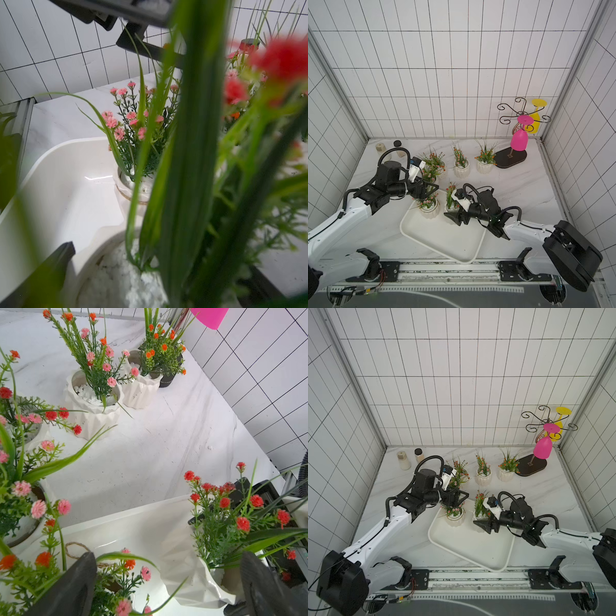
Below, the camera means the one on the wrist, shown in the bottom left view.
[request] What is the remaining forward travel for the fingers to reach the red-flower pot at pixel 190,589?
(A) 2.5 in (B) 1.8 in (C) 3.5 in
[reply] (B)
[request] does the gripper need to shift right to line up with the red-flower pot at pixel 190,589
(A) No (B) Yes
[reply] (B)
